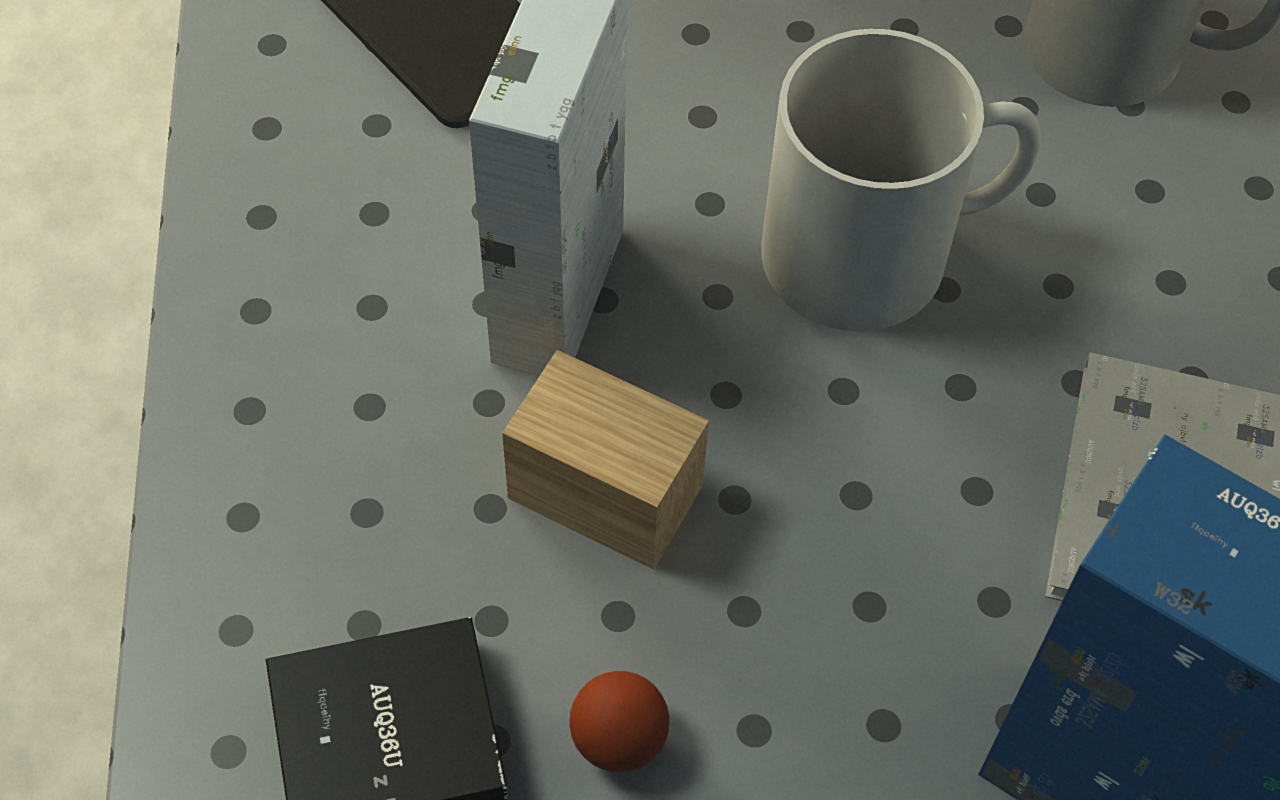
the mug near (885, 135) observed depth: 897mm
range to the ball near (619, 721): 751mm
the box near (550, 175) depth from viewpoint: 743mm
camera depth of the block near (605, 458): 789mm
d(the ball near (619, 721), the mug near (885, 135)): 311mm
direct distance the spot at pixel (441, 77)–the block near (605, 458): 259mm
